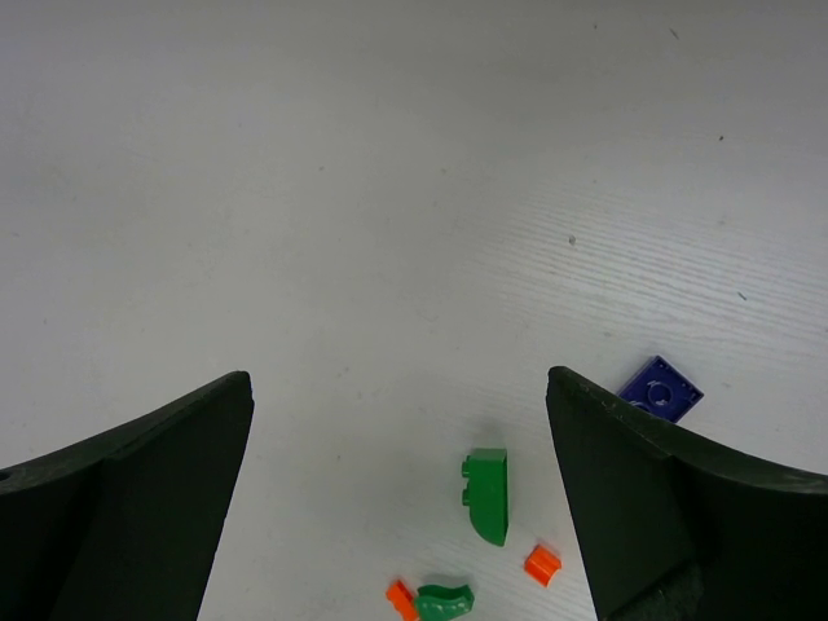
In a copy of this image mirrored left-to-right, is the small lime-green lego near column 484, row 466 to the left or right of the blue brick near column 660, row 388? right
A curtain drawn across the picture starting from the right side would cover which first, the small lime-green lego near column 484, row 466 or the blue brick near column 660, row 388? the blue brick
